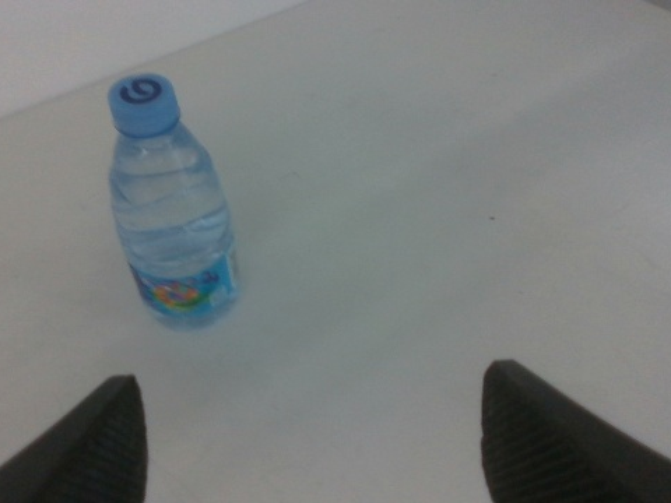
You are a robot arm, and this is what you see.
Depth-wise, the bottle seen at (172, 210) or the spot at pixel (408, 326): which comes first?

bottle seen at (172, 210)

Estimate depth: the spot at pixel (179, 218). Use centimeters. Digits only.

33.6

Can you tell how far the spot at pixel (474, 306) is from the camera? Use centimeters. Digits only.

41.7

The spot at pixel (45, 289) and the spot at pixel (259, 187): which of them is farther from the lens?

spot at pixel (259, 187)

